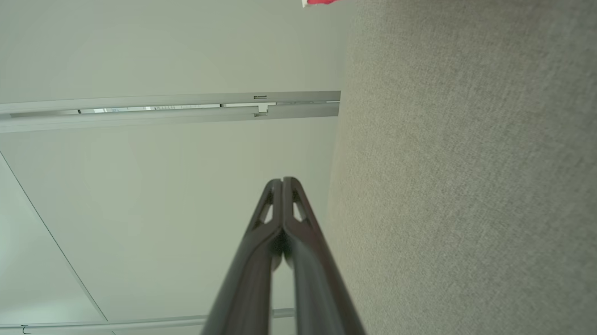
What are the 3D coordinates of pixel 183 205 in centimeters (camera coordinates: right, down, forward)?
(-38.3, 12.9, 91.3)

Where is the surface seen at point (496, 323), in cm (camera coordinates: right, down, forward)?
(11.1, 8.8, 16.3)

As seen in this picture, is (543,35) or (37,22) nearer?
(543,35)

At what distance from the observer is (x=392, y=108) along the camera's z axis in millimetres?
258

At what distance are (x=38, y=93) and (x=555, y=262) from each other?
0.992 m

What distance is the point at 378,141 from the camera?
0.288m

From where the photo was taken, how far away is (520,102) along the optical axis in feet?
0.466

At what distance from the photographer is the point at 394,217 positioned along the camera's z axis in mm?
260

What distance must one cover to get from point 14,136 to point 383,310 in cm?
100.4

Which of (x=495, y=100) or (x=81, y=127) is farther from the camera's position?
(x=81, y=127)

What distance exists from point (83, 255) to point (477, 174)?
1256 millimetres

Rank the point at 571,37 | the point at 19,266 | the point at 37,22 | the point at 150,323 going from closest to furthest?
the point at 571,37 → the point at 37,22 → the point at 19,266 → the point at 150,323

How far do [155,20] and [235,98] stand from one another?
26.1cm

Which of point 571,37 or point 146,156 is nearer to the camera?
point 571,37

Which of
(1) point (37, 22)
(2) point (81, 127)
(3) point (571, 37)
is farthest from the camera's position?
(2) point (81, 127)

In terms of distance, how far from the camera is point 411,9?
225 millimetres

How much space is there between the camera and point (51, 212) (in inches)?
33.52

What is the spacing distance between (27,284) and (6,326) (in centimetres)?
38.3

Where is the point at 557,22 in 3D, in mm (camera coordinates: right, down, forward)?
(111, -62, 122)

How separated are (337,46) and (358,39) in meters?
0.404

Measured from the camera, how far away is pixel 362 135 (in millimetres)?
328

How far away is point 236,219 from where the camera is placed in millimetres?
978

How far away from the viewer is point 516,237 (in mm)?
149
